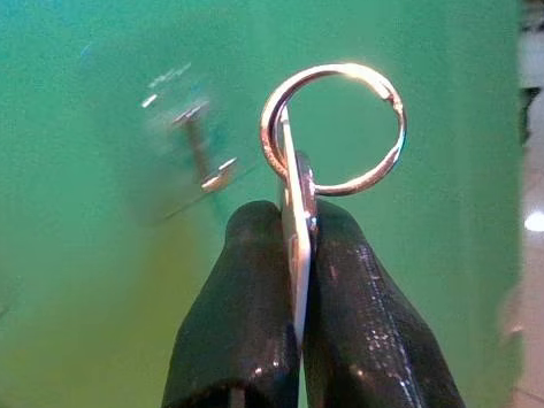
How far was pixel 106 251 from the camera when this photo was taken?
5.44 inches

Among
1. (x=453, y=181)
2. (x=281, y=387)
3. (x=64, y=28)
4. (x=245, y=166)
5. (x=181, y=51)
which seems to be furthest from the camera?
(x=453, y=181)

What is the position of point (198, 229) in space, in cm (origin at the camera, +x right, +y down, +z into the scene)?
(-2.5, 0.9, 15.8)

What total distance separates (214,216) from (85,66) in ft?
0.211

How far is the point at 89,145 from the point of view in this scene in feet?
0.420

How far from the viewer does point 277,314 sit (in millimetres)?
65

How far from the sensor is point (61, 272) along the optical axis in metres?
0.131

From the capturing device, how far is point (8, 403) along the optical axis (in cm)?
12.9

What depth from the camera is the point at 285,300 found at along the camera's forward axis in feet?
0.223

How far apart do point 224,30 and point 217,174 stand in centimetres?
4.7

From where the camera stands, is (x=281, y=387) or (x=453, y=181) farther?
(x=453, y=181)

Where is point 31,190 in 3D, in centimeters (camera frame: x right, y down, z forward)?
(-6.4, -0.4, 12.1)

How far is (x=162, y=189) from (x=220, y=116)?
0.030 meters

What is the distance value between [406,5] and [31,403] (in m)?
0.206

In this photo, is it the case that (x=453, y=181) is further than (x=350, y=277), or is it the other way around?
(x=453, y=181)

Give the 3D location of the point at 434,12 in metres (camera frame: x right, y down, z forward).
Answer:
(0.076, -0.090, 0.218)

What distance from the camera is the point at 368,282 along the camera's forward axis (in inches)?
2.73

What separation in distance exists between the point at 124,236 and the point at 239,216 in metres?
0.066

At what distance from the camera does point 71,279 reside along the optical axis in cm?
13.3

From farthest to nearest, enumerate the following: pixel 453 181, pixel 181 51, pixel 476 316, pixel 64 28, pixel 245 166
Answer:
pixel 476 316 > pixel 453 181 > pixel 245 166 > pixel 181 51 > pixel 64 28

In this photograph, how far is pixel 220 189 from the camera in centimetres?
16.0
